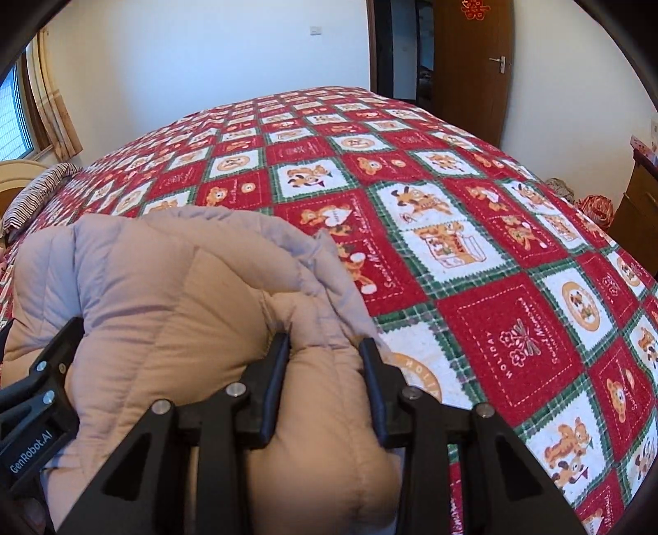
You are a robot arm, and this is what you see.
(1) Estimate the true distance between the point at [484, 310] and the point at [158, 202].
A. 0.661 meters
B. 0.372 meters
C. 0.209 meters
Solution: B
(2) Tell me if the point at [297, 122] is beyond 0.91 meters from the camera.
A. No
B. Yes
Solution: A
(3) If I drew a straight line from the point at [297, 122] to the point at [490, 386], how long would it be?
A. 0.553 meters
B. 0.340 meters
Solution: A
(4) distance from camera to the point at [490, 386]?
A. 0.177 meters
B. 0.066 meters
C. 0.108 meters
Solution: C
